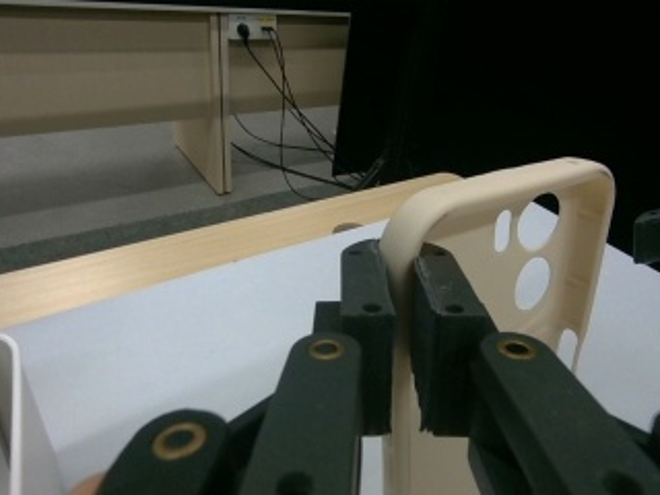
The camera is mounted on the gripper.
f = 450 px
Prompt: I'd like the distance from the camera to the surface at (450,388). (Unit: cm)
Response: about 7.8 centimeters

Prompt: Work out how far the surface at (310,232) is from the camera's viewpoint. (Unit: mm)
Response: about 516 millimeters

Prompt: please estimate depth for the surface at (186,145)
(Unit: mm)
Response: about 2060 millimeters

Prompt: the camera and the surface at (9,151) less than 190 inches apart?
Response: yes

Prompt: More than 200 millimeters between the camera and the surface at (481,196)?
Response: no

